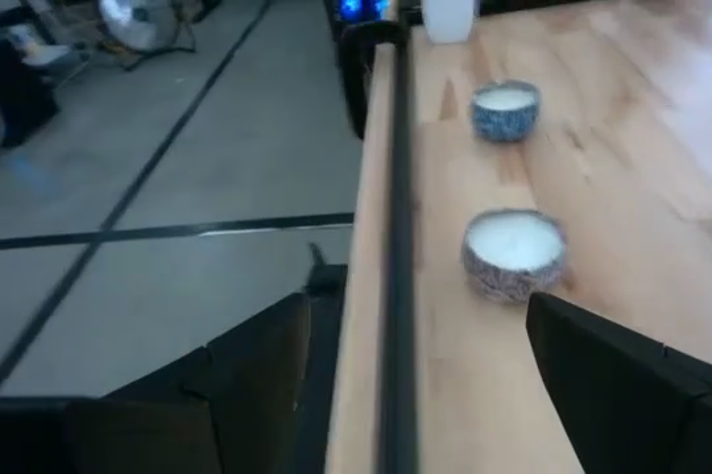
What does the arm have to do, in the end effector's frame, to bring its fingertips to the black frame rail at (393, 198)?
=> 0.002 meters left; 0.030 meters down; 0.241 meters forward.
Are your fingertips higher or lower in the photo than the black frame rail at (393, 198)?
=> Lower.
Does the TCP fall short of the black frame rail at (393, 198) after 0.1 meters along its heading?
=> Yep.
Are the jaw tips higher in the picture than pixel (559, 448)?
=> Yep.
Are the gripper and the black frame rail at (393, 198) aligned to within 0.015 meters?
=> Nope.
